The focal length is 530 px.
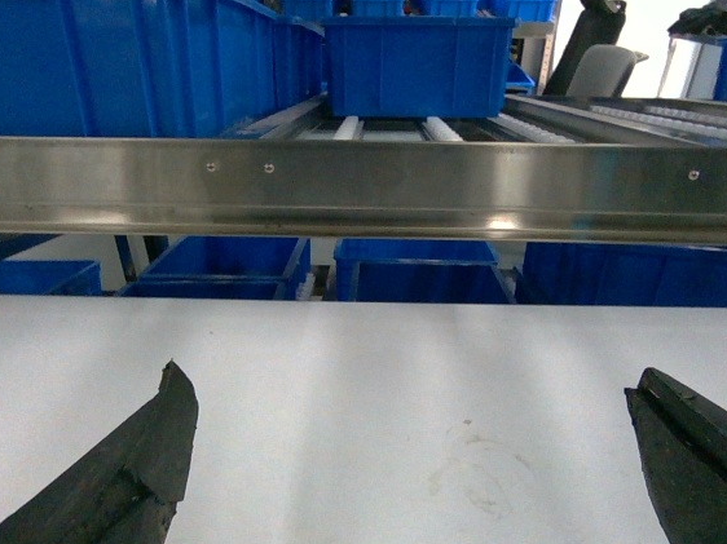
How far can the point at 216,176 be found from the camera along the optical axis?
511mm

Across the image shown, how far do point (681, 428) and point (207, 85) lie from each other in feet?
1.870

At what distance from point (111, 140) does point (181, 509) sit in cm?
33.6

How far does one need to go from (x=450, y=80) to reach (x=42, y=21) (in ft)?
2.056

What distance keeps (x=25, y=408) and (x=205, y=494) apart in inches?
7.81

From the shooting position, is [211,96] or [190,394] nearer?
[190,394]

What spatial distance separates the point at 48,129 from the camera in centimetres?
51.8

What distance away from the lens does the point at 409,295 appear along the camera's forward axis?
46.41 inches

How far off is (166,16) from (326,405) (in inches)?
14.76

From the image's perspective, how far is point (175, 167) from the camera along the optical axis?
1.659 feet

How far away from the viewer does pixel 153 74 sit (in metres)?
0.495

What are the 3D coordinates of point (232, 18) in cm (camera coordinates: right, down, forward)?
(-15.6, -30.3, 63.0)

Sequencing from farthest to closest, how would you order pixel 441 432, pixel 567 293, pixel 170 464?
pixel 567 293 → pixel 441 432 → pixel 170 464

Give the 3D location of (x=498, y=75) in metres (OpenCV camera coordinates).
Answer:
(0.234, -0.340, 0.906)

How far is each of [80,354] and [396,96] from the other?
2.148ft

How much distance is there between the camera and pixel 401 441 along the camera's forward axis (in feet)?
1.362

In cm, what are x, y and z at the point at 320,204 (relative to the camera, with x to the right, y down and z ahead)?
(-4.3, -6.7, 52.8)

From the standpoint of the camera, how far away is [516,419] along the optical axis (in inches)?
17.15

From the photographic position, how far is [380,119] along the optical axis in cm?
94.9

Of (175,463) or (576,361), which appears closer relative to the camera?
(175,463)

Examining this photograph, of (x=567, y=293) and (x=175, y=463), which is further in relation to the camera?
(x=567, y=293)

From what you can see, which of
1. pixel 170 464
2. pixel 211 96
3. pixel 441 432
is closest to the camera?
pixel 170 464

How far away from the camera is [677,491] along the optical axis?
0.089m
